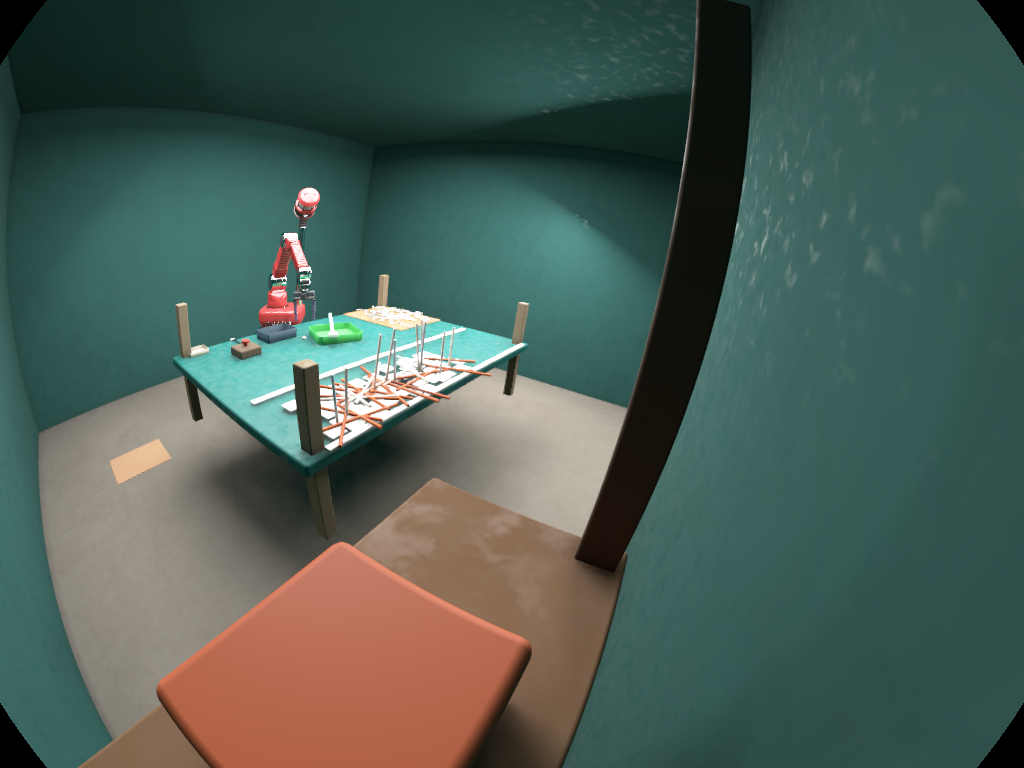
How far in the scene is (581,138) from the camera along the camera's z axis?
112.73 inches

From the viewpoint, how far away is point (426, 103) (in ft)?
7.816

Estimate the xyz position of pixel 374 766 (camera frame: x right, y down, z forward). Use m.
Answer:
(-0.048, 0.133, 0.069)

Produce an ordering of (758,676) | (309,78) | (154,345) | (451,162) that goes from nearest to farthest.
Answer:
(758,676), (309,78), (154,345), (451,162)

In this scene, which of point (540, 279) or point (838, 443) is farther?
point (540, 279)

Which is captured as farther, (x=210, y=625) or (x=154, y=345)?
(x=154, y=345)

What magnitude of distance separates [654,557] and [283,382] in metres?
1.643

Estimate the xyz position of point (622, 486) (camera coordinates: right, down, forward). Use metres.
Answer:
(0.084, 0.078, 0.260)

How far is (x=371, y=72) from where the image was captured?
1729 mm

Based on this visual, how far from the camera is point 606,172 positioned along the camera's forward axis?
3.097m

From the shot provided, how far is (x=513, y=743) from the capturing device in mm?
139

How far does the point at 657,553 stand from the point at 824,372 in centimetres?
86.3

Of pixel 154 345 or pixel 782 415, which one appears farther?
pixel 154 345

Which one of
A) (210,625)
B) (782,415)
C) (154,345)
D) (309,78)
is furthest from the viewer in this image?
(154,345)

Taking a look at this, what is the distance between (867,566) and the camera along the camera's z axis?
0.172m

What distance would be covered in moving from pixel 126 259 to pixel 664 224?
4.977 meters

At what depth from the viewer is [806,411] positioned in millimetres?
390

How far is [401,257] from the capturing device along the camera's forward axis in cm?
429.5

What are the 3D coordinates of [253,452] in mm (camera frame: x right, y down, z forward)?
(-1721, 456, 1968)

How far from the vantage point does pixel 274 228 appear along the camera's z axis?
10.348ft

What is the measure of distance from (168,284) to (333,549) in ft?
12.603

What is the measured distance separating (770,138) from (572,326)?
3.031 meters

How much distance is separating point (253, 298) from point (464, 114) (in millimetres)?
2891
